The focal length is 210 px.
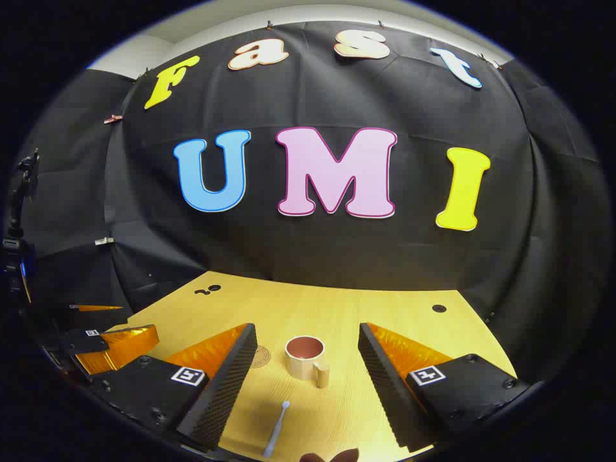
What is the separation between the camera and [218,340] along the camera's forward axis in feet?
0.36

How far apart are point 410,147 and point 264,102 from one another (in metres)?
0.48

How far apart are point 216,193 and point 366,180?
50.0cm

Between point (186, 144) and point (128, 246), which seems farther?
point (128, 246)

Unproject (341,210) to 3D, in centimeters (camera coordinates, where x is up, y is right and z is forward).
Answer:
(6.9, 10.2, 62.4)

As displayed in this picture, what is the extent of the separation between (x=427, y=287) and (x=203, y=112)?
108.5 centimetres

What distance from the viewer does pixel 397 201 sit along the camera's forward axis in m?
0.58

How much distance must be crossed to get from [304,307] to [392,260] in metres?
0.34

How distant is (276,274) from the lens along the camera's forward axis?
0.77 m

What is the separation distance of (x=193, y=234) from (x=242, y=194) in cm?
32.1

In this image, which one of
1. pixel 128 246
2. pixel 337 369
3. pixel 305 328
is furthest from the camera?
pixel 128 246

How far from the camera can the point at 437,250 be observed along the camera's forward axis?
0.60 metres

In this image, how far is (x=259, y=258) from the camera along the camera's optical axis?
2.487 feet

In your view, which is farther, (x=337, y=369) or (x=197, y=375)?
(x=337, y=369)

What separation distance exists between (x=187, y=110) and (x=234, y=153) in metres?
0.33

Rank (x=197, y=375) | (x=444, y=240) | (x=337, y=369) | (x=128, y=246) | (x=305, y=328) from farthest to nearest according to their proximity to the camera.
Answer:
(x=128, y=246), (x=444, y=240), (x=305, y=328), (x=337, y=369), (x=197, y=375)

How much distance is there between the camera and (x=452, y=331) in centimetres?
41.0

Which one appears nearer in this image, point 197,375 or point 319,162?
point 197,375

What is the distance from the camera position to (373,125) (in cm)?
52.2

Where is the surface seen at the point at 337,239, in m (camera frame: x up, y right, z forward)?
(-0.031, 0.095, 0.661)

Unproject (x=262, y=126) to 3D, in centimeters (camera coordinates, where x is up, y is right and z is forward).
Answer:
(37.6, -14.1, 57.6)

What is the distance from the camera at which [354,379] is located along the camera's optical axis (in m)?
0.31

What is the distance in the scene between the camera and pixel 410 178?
1.812ft
